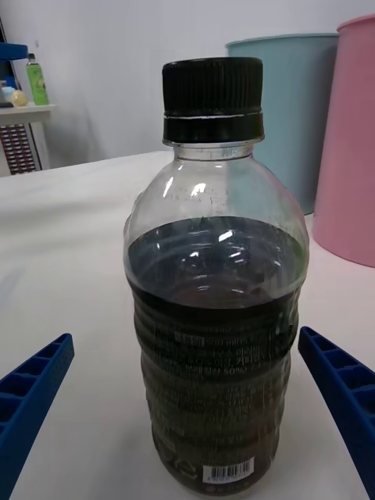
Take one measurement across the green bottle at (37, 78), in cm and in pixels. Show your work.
Actual size ~ 6.4 cm
Edges: (29, 81), (43, 77)
Size in pixels = sqrt((43 - 29)**2 + (81 - 77)**2) = 15 px
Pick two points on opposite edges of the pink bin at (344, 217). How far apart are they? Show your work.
Actual size ~ 22.4 cm
Edges: (344, 23), (344, 258)
Size in pixels = 258 - 23 = 235 px
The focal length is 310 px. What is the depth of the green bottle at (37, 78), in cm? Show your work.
Depth = focal length * actual size / size in pixels = 310 * 6.4 / 15 = 132.3 cm
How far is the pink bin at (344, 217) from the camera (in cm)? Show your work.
Depth = focal length * actual size / size in pixels = 310 * 22.4 / 235 = 29.5 cm
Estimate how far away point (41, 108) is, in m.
1.33
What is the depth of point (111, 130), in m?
1.26
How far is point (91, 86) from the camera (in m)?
1.30
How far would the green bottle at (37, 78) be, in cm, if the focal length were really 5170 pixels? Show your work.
Depth = focal length * actual size / size in pixels = 5170 * 6.4 / 15 = 2205.9 cm
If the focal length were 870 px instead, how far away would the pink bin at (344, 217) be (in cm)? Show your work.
Depth = focal length * actual size / size in pixels = 870 * 22.4 / 235 = 82.9 cm
